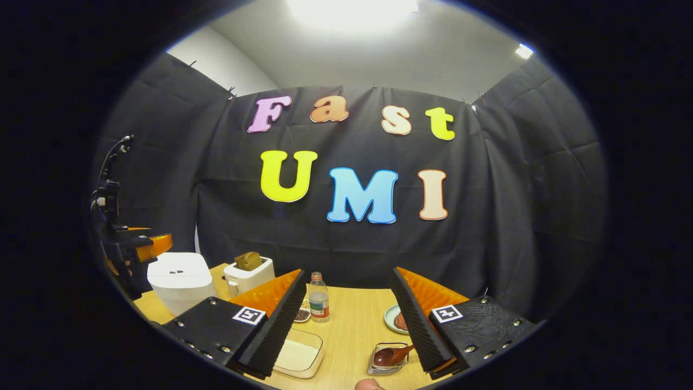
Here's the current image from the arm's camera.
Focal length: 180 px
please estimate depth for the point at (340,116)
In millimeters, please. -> Approximately 906 millimeters.
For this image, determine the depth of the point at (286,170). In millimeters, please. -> Approximately 873 millimeters.
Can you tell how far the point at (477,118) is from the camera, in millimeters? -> Approximately 832 millimeters.
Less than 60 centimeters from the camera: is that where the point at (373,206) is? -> No.
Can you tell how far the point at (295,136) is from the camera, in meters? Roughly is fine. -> Approximately 0.89 meters.
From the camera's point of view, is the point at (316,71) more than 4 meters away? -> No.
